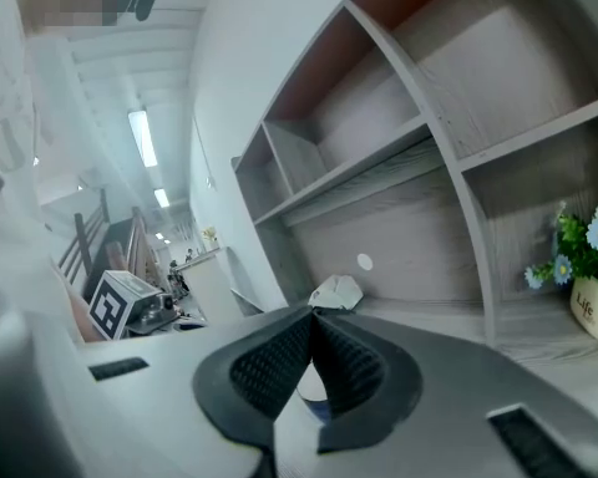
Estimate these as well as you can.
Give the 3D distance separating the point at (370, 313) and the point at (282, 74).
0.751 metres.
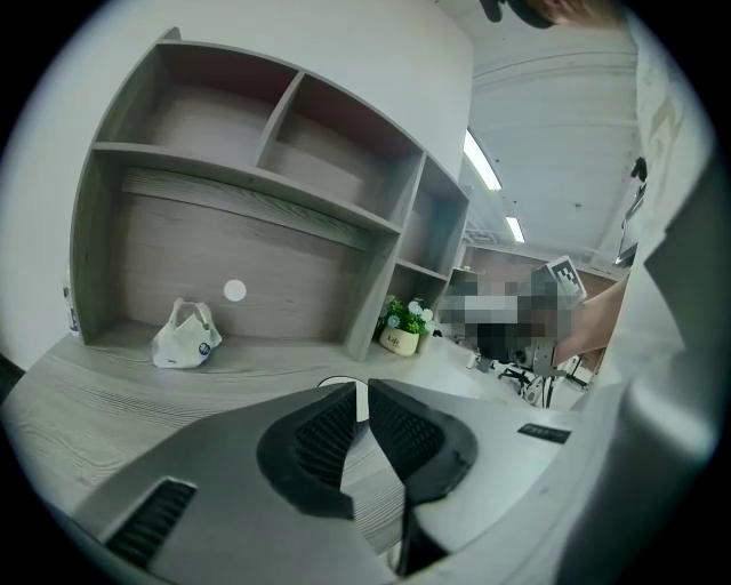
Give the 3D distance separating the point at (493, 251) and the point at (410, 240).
5.099 metres.
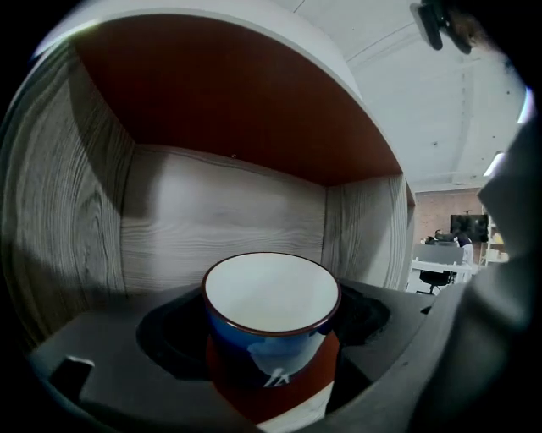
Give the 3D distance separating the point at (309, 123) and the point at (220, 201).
0.123 metres.
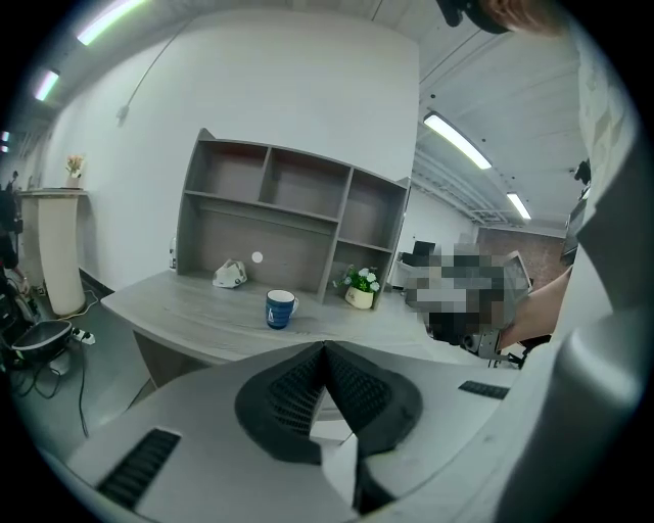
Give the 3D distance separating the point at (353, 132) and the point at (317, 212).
0.442 metres.
